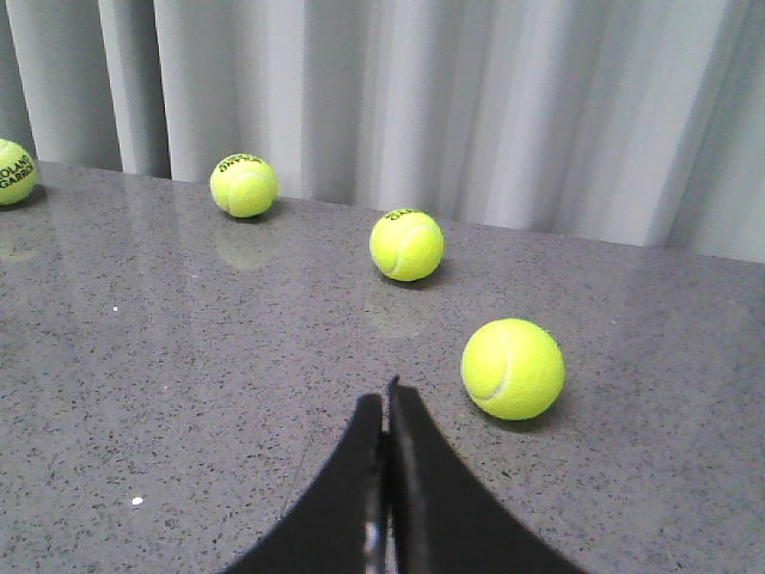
[request] Does moving the yellow ball @ 514,367 leftward, as the camera sees it, eat into the gap between it and the Wilson tennis ball @ 243,182?
[reply] yes
[request] Would the lens need a longer focus distance for the yellow ball @ 514,367 than for the Wilson tennis ball @ 243,182?
[reply] no
[request] With pixel x growing to the right, is the x of the Wilson tennis ball @ 243,182 minus the x of the yellow ball @ 514,367 negative or positive?
[reply] negative
[request] To get the Wilson tennis ball @ 243,182 sharp after focusing on the yellow ball @ 514,367, would the focus have to move farther out?
[reply] yes
[request] If the image is revealed gradually from the bottom up, which of the yellow ball @ 514,367 or the Wilson tennis ball @ 243,182 appears first?
[reply] the yellow ball
